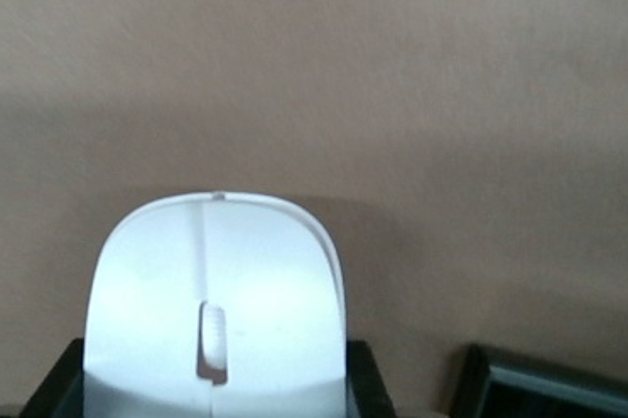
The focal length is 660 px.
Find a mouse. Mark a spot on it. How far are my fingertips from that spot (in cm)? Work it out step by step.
Where the fingertips would meet: at (219, 395), depth ≈ 16.4 cm
Mouse: at (215, 401), depth ≈ 13.1 cm
Forward = object depth − fingertip depth = 13.1 − 16.4 = -3.3 cm
Right of the fingertips ≈ 0.1 cm
Down from the fingertips ≈ -1.1 cm
Total distance = √(forward² + right² + down²) = √((-3.3)² + 0.1² + (-1.1)²) = 3.5 cm
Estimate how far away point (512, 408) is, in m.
0.158
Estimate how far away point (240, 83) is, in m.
0.169
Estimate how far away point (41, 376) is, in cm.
17.6
